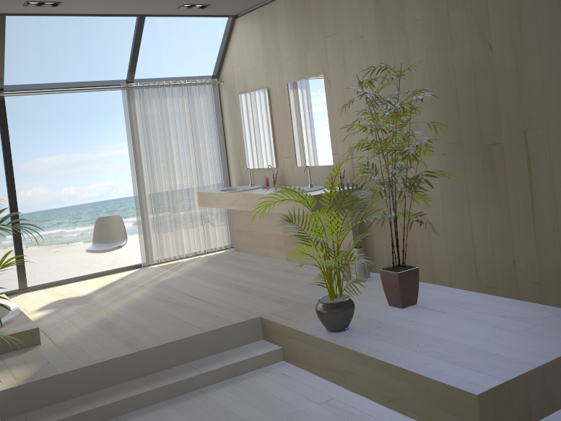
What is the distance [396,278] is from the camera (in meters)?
4.54

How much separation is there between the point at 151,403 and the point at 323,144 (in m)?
2.97

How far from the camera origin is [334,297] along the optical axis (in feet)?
14.0

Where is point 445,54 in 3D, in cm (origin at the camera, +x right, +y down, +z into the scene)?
(122, -115, 462)

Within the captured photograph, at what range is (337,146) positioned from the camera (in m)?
5.95

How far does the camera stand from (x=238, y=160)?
7694 mm

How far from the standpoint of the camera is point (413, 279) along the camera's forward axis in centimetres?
459

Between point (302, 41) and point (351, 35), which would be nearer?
point (351, 35)

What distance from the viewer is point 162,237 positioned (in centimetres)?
742

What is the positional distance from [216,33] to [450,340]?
49.4 feet

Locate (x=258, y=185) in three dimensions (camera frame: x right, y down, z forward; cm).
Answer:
(-25, -28, 719)

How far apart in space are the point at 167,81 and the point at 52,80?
33.5 ft

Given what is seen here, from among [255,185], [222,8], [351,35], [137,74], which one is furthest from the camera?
[137,74]

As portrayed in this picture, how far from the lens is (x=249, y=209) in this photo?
6.50 m

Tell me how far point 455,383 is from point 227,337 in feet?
6.32

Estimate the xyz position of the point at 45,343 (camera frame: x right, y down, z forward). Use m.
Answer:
(-1.71, 0.96, 4.84)

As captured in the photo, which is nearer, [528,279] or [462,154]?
[528,279]

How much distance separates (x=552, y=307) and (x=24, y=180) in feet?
48.5

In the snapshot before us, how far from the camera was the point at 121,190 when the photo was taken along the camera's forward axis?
56.6 ft

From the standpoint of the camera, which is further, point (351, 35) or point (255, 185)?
point (255, 185)

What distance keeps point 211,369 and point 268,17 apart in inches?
151

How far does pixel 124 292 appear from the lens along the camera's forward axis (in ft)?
20.5

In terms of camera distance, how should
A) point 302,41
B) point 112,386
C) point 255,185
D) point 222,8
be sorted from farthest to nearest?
point 255,185, point 222,8, point 302,41, point 112,386
